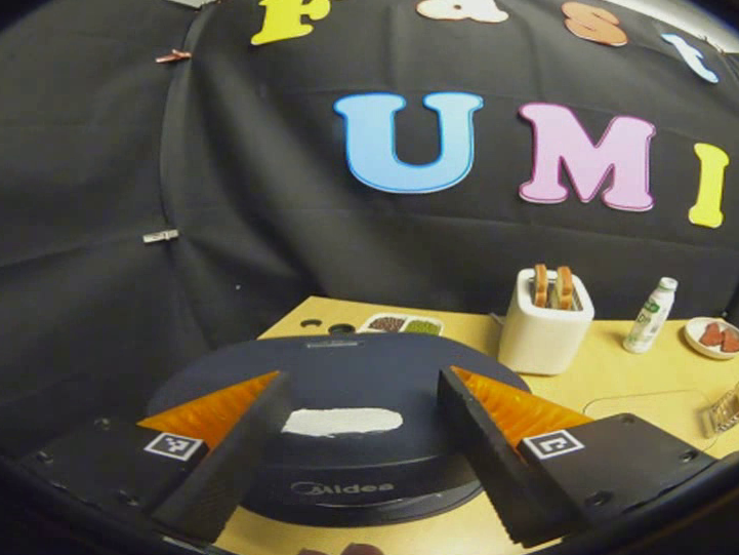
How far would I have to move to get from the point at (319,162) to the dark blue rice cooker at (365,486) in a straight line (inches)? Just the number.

29.6

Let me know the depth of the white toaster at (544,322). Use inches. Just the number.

17.5

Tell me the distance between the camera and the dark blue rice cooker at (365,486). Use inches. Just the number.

4.5

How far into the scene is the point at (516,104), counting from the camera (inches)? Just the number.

22.7

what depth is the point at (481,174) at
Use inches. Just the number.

26.1

